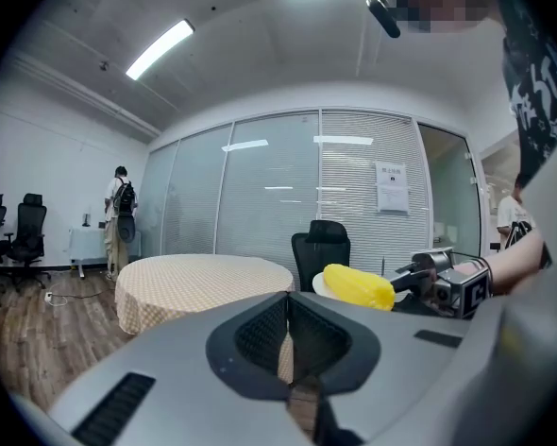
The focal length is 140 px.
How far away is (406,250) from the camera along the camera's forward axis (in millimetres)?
1005

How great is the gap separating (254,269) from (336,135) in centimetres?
146.2

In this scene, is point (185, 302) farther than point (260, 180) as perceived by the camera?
No

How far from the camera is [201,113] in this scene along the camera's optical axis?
72.34 inches

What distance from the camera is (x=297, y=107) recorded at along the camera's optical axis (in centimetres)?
140.0

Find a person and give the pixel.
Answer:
(120, 217)

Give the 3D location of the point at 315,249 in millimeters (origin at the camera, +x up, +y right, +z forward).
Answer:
(-199, 274, 1017)

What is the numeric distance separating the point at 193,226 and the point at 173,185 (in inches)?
31.61

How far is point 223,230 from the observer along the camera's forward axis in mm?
1502

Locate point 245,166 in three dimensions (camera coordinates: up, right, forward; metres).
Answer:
(0.623, -0.362, 1.502)

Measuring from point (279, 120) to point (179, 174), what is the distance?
157.4 centimetres

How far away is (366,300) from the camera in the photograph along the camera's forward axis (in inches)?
5.02

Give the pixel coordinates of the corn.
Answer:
(359, 285)

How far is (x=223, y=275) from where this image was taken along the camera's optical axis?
2.321ft

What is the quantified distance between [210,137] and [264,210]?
1391 millimetres

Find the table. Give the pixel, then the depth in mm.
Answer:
[199, 269], 747 mm

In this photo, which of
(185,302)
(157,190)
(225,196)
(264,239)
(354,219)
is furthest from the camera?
(157,190)

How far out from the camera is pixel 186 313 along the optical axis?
33.6cm

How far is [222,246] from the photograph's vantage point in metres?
1.49

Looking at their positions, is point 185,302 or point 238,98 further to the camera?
point 238,98
